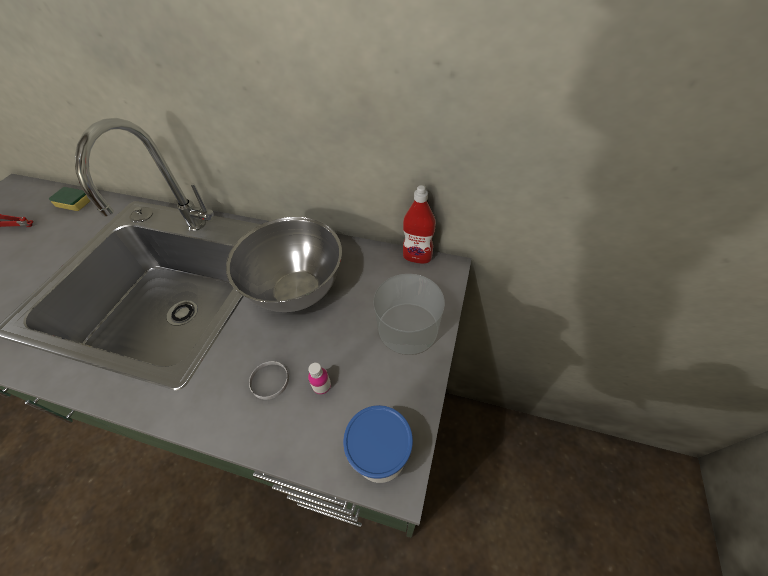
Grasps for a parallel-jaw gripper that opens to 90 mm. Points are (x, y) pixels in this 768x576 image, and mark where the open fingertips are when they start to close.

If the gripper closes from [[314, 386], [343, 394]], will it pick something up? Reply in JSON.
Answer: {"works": false, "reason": "slips"}

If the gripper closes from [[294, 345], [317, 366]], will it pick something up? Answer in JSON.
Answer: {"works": false, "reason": "finger_hits_object"}

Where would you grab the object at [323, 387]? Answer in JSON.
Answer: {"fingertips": [[299, 372], [336, 380]]}

